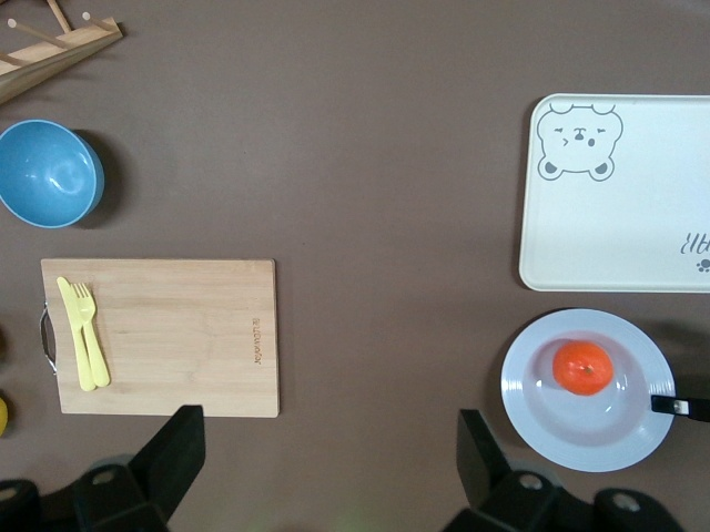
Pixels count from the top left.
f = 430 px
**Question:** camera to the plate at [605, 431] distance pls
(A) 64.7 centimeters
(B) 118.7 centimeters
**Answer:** (A)

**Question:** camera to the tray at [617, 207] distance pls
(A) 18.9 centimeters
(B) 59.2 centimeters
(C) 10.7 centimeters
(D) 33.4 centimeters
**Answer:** (B)

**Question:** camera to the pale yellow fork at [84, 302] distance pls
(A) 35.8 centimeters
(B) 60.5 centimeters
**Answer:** (B)

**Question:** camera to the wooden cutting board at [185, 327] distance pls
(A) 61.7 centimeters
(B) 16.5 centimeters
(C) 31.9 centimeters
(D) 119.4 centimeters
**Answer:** (A)

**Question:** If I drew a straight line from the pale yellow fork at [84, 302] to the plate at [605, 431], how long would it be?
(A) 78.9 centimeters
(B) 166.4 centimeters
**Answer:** (A)

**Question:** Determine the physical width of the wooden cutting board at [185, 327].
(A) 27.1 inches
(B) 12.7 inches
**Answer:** (B)

